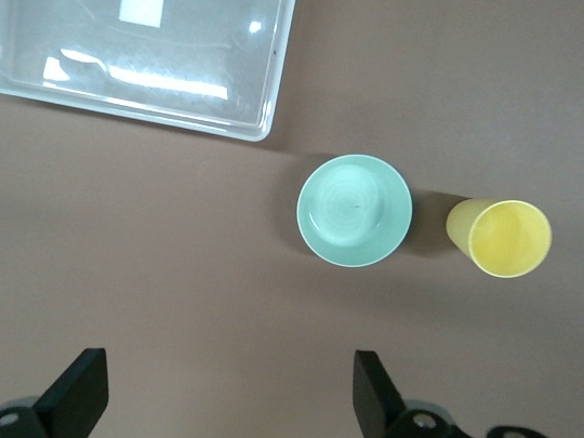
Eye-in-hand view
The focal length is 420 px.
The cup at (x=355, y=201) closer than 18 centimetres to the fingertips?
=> no
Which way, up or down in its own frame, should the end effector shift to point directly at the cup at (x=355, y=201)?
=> up
